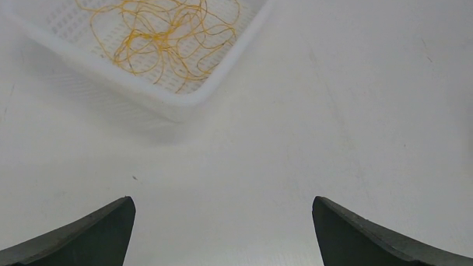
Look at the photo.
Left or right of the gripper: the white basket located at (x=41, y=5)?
left
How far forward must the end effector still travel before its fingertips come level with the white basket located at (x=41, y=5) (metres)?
0.299
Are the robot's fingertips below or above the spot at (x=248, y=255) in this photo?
above
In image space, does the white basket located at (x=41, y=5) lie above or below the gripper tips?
above
